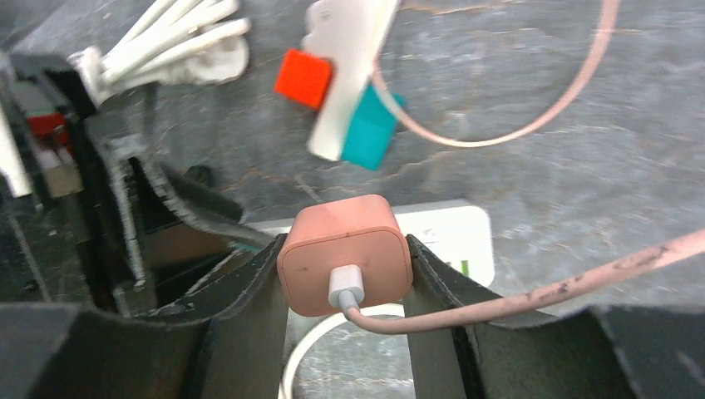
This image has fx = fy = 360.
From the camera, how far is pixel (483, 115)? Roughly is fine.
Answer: 22 cm
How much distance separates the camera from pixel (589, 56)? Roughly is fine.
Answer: 21 cm
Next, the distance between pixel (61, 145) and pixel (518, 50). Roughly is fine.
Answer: 23 cm
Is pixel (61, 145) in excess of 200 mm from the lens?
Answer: No
